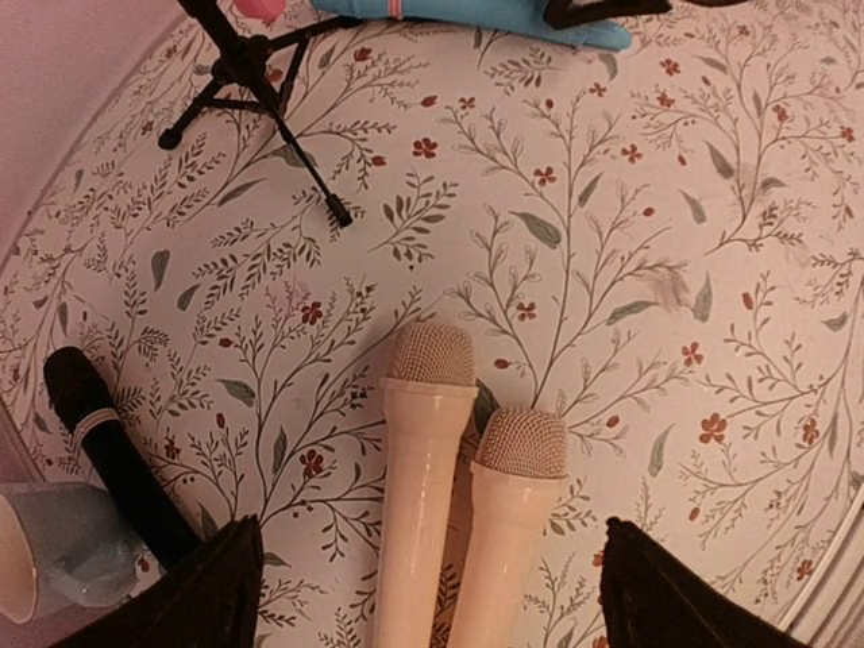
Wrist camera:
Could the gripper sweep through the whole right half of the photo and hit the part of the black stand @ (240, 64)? No
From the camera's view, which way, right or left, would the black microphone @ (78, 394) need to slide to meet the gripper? Right
